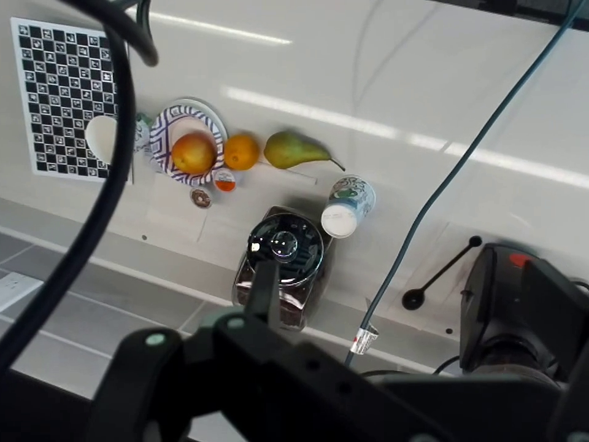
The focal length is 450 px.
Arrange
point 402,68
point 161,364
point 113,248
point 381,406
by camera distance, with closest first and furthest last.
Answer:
point 381,406 → point 161,364 → point 402,68 → point 113,248

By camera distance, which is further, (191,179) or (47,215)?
(47,215)

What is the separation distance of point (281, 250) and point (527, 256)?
410 mm

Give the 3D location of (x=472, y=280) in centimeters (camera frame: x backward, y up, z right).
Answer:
(-77.2, -10.4, 31.1)

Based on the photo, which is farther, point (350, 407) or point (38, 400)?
point (38, 400)

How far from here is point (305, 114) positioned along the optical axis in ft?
2.659

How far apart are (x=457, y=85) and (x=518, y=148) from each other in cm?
14.5

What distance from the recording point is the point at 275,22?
2.504 feet

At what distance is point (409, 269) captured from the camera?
0.870 meters

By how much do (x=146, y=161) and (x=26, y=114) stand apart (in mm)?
241

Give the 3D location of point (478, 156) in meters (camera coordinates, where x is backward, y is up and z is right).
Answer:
(-0.744, 0.109, 0.311)

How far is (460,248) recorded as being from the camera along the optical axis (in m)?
0.821

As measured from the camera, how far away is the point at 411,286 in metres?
0.885

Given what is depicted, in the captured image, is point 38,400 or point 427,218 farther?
point 427,218

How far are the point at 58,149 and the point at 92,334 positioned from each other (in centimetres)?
39.4

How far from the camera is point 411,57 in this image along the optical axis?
716 millimetres

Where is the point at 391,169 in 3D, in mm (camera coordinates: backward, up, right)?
(-801, 93, 174)

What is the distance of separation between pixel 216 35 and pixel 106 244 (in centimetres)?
52.3

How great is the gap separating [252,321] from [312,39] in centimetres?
72.0

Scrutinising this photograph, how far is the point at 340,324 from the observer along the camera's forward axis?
896 mm

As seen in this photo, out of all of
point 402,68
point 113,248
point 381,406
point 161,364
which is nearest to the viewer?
point 381,406

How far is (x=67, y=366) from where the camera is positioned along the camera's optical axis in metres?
0.745

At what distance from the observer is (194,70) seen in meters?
0.846
